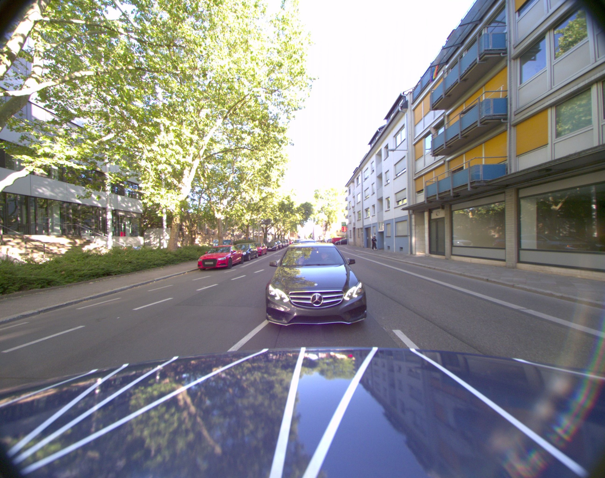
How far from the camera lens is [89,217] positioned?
88.1 feet

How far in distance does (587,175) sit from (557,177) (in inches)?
27.8

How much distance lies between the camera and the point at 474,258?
1113 cm

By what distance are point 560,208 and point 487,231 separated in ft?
14.9

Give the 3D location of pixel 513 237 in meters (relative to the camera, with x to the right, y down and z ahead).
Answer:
(8.79, -0.16, 8.90)

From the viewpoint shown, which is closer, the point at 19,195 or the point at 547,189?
the point at 547,189

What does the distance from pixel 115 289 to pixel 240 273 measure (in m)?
4.92

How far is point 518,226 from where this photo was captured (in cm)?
875

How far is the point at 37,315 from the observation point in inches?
210

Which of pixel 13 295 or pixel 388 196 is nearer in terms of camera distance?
pixel 13 295

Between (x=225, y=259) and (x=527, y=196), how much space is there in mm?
14073

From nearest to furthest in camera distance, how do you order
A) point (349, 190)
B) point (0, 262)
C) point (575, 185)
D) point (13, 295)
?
point (13, 295)
point (575, 185)
point (0, 262)
point (349, 190)

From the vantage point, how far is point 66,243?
584 inches

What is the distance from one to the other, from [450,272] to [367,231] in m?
22.3

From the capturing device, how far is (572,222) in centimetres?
1272

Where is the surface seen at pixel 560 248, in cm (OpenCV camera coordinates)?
(1538, 44, 1275)

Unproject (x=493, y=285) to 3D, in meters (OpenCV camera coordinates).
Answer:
(6.46, 1.50, 7.22)

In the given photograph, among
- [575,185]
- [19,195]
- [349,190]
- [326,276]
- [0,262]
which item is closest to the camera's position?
[326,276]

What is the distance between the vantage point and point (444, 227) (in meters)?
13.5

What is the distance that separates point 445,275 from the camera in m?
9.50

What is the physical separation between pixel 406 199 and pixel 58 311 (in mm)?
23529

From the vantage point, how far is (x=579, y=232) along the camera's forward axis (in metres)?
12.7

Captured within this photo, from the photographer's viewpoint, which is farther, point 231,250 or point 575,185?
point 231,250
